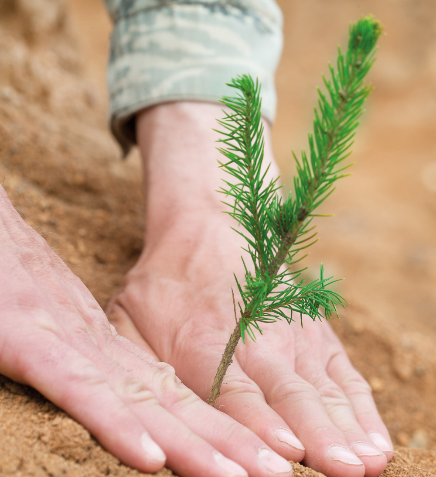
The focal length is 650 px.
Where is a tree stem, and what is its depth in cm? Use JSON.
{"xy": [224, 365], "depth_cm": 28.7}
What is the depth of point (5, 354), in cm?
26.4
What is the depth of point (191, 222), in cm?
42.4
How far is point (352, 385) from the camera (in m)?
0.370
